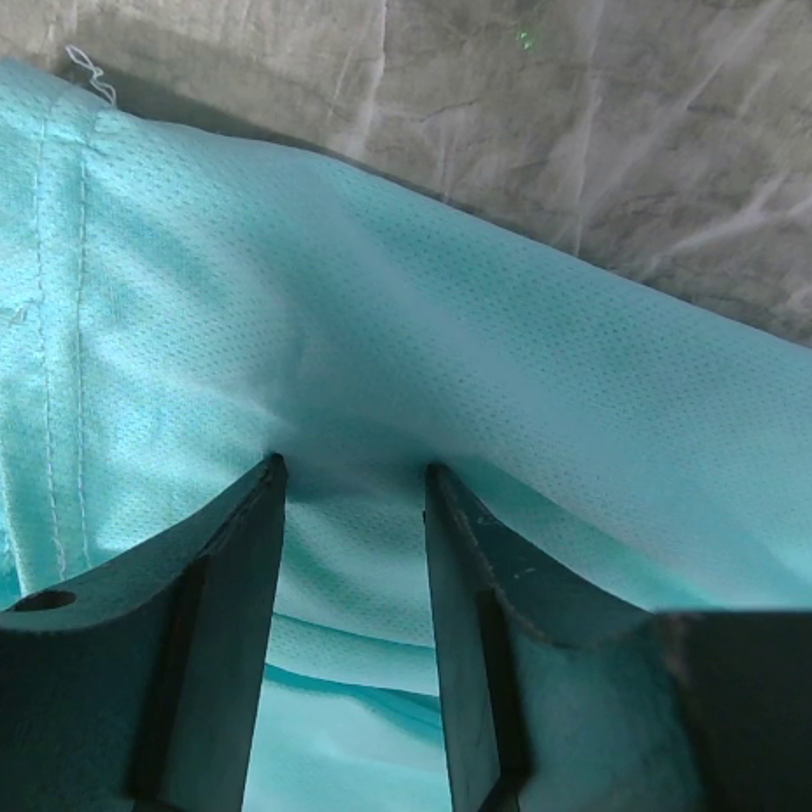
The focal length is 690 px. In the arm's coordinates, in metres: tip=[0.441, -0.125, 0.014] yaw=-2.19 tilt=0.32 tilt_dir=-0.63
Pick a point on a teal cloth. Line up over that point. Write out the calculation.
Teal cloth: at (198, 303)
Where the gripper would land: (353, 477)
Error right in the picture ≈ -0.027 m
Error up in the picture ≈ 0.042 m
Picture right, in the arm's axes = (cos(yaw), sin(yaw)) = (cos(-2.19), sin(-2.19)) = (-0.580, -0.814)
Picture up, in the arm's axes = (-sin(yaw), cos(yaw)) = (0.814, -0.580)
Move = error right * picture right + error up * picture up = -0.027 * (-0.580, -0.814) + 0.042 * (0.814, -0.580) = (0.050, -0.002) m
New position = tip + move = (0.441, -0.125) + (0.050, -0.002) = (0.491, -0.127) m
Length of the move = sqrt(0.050^2 + (-0.002)^2) = 0.050 m
Lined up to begin with (within 0.02 m)? 0.050 >= 0.02, so no
